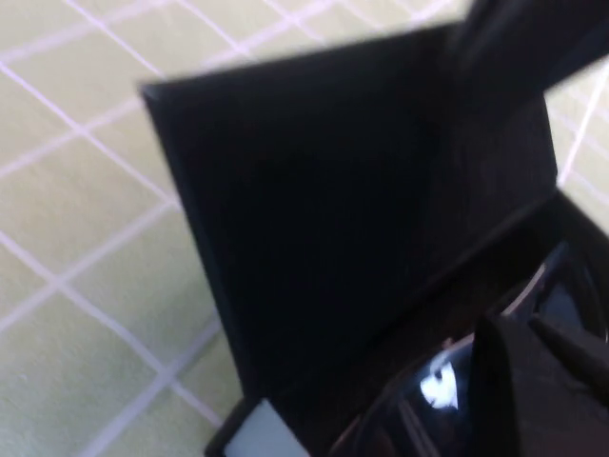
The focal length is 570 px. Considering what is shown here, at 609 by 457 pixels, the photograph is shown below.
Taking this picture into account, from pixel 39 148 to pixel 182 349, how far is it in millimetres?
81

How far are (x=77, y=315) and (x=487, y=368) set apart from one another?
108 mm

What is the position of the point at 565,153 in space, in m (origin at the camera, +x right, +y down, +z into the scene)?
(0.162, -0.050, 0.354)

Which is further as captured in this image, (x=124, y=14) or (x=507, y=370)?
(x=124, y=14)

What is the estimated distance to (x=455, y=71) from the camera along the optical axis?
148 mm

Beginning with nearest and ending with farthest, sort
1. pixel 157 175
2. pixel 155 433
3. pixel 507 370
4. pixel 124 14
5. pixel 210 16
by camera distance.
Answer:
pixel 507 370, pixel 155 433, pixel 157 175, pixel 124 14, pixel 210 16

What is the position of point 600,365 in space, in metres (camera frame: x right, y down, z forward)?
(0.046, 0.020, 0.090)

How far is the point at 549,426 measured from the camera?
0.241ft

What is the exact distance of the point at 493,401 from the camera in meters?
0.09

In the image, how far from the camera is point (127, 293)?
164mm

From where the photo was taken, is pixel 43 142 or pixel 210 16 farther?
pixel 210 16

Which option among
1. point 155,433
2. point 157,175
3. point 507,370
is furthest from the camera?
point 157,175

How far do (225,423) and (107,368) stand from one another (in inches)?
1.33

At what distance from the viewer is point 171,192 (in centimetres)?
19.4

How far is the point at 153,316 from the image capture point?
0.16 meters

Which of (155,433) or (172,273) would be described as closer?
(155,433)

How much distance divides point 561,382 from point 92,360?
11.3 centimetres

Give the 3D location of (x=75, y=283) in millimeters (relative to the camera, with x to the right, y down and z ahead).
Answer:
(-63, 13, 161)

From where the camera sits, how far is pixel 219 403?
157mm

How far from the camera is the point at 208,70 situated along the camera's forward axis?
0.792 feet

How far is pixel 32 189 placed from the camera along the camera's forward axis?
17.4 cm

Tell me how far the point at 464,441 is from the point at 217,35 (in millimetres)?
199
